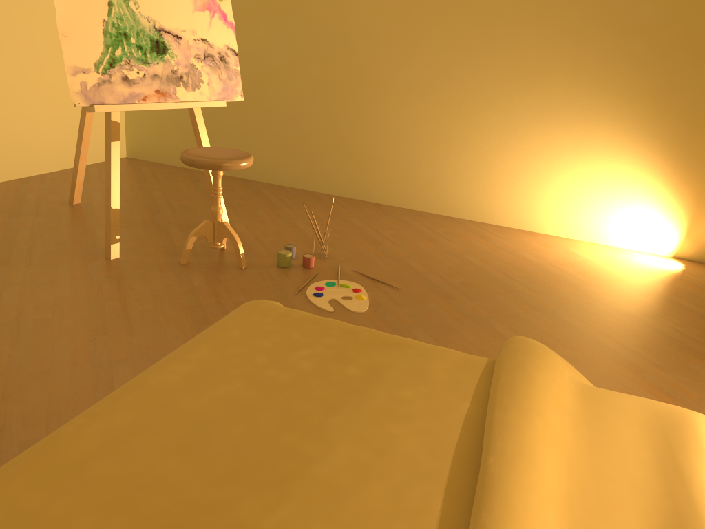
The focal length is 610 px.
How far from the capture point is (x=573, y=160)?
12.9 feet

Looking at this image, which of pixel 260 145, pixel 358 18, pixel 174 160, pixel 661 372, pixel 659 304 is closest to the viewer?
pixel 661 372

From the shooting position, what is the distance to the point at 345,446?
3.72ft

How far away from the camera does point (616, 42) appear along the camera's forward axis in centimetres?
366

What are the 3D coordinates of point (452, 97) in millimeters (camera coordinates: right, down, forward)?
(674, -1123, 4105)

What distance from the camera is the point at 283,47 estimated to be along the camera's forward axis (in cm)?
445

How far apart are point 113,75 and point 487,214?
254cm

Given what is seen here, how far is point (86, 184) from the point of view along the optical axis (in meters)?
4.31

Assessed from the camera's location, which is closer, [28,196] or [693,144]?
[693,144]

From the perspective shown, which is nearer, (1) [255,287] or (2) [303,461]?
(2) [303,461]

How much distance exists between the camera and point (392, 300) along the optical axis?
2.86 meters

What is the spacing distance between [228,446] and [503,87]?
11.3 ft

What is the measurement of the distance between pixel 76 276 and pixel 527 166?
9.28 feet

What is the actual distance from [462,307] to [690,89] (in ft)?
6.74

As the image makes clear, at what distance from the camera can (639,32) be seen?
3.60 metres

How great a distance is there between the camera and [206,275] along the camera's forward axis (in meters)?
2.95

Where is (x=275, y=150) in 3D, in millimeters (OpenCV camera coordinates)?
(-599, -881, 4721)

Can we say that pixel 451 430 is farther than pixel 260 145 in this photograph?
No

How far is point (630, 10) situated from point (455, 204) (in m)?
1.58

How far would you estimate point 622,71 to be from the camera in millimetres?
3690

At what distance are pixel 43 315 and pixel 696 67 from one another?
3.67 metres

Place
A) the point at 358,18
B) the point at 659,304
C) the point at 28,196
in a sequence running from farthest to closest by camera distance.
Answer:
the point at 358,18 > the point at 28,196 > the point at 659,304

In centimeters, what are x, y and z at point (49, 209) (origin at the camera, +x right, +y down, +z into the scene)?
(-184, -33, 370)
